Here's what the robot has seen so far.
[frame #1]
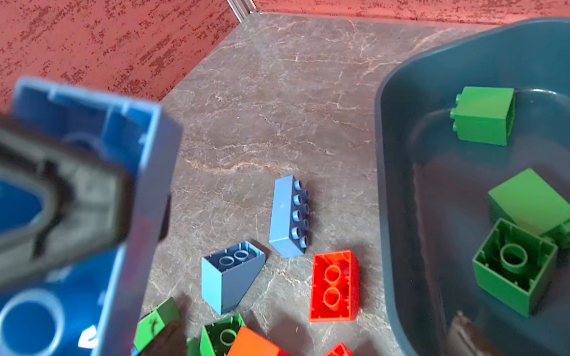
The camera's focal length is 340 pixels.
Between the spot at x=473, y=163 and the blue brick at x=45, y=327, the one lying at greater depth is the spot at x=473, y=163.
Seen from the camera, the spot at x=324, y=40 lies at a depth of 49.8cm.
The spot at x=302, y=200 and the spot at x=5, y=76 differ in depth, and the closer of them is the spot at x=302, y=200.
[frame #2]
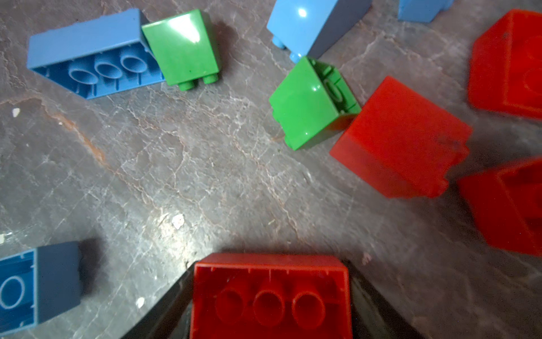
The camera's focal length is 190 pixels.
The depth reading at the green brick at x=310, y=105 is 8.8cm.
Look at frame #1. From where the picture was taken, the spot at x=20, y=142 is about 7.0cm away.
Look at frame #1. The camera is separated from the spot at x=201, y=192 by 43.1cm.
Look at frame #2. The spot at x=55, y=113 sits 13.0cm from the camera.
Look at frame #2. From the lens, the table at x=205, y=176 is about 11.3cm away.
